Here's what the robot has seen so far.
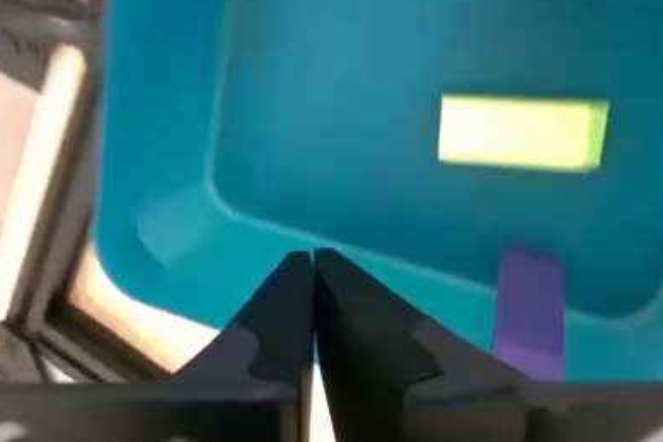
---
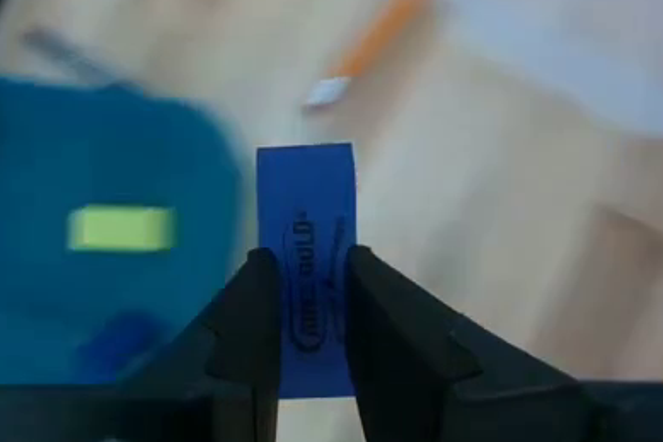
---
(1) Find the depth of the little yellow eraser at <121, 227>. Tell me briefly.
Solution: Estimated at 27.3 centimeters.
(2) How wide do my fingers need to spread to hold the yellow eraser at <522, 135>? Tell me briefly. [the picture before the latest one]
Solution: I'd say 2.3 centimeters.
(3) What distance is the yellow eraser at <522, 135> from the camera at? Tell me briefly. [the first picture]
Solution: 17.7 centimeters, roughly.
